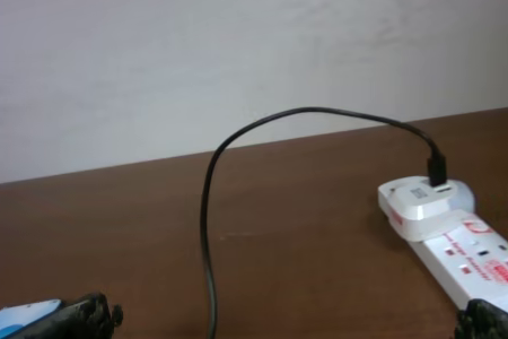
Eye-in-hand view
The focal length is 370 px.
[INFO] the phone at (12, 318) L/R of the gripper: left
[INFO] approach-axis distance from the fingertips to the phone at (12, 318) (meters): 0.190
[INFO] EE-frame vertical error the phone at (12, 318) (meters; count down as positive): +0.196
